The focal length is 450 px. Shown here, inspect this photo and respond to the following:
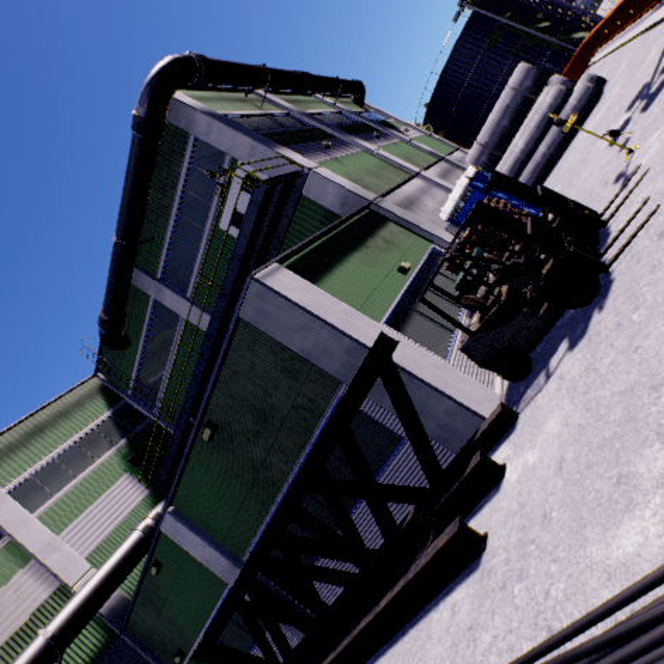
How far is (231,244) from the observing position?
18.1 m

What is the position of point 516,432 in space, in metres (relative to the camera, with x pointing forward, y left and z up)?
(7.10, -2.72, -1.44)

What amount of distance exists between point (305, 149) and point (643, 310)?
49.9ft

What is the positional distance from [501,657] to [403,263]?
28.3ft

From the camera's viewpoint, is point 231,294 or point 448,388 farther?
point 231,294

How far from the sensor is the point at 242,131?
1578 centimetres

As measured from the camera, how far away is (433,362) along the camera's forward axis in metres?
8.65

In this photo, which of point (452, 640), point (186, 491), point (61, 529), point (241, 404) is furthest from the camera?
point (61, 529)

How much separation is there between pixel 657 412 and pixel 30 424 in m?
24.8

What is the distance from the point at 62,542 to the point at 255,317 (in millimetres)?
15922

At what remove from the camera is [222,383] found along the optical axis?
1018 centimetres

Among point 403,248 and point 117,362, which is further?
point 117,362

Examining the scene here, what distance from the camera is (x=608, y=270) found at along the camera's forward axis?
680 centimetres

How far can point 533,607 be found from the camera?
449cm

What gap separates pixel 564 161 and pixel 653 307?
572 inches

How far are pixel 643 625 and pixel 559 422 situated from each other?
3.11 metres

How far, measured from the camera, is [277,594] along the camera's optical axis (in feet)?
40.9

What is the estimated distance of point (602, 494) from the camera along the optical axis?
439 cm

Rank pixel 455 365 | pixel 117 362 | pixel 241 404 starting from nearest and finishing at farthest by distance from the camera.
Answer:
pixel 455 365
pixel 241 404
pixel 117 362

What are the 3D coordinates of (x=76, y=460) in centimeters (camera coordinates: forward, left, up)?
(2127, 1211, -595)

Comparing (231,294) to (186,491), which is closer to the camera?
(186,491)

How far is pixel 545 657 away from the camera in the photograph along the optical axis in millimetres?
4004

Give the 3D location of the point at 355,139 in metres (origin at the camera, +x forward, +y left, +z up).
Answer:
(22.25, -1.13, 9.92)
